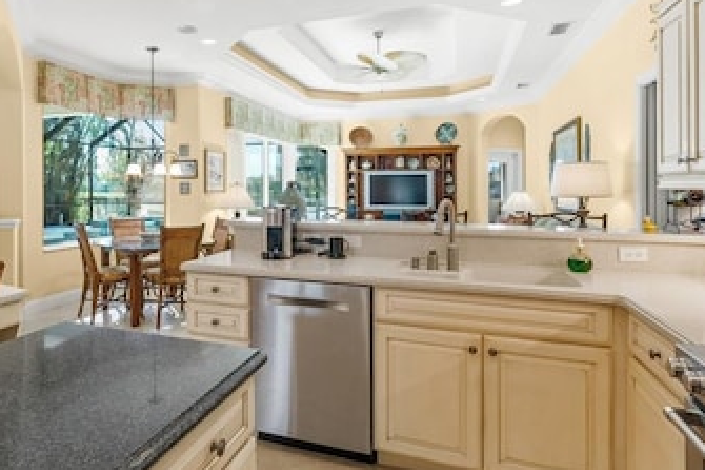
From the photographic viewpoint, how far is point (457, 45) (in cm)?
616

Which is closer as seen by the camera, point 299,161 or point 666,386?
point 666,386

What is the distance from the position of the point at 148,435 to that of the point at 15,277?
442 cm

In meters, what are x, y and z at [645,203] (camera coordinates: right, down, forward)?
(1.93, -0.23, 3.98)

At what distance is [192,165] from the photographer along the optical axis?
5.83 meters

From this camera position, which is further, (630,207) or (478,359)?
(630,207)

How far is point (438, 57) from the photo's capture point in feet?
22.2

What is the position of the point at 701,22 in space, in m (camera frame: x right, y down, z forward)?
(1.34, -0.85, 2.31)

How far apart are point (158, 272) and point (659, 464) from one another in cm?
422

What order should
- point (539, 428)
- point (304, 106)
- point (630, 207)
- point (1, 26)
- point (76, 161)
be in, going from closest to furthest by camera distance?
point (539, 428) < point (1, 26) < point (630, 207) < point (76, 161) < point (304, 106)

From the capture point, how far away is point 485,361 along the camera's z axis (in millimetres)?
2406

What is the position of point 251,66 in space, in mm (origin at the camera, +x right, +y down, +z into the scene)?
(-1263, -2016, 6014)

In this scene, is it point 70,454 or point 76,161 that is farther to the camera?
point 76,161

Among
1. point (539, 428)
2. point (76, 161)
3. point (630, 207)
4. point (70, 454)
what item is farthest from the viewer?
point (76, 161)

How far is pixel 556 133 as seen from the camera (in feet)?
21.6

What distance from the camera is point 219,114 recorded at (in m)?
6.63

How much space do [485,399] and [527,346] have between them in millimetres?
299

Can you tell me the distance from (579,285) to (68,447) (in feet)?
7.22

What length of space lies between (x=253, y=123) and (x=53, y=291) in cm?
369

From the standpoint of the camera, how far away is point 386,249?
316cm

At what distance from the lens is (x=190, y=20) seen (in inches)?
162

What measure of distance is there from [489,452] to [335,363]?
754 millimetres

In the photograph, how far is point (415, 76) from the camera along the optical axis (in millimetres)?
7637
